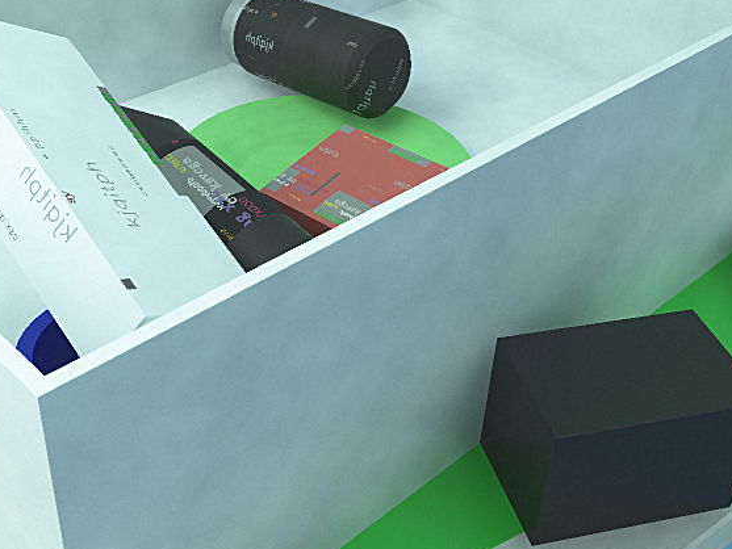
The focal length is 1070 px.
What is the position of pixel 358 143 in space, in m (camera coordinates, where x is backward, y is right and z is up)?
(-0.631, -0.005, 0.077)

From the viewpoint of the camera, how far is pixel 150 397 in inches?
12.93

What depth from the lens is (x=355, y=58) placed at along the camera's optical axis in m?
0.69

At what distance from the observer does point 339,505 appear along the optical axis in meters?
0.45

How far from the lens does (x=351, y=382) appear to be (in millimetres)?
411

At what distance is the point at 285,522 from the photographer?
0.42m

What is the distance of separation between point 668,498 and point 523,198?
15.4 cm

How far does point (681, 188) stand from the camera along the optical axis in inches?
22.04

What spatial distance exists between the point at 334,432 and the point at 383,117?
374mm

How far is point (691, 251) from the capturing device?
24.23 inches

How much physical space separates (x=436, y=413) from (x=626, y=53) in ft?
1.46

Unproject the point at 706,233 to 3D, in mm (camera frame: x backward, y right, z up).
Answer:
(-618, 195, 24)

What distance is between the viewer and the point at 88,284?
1.364 ft
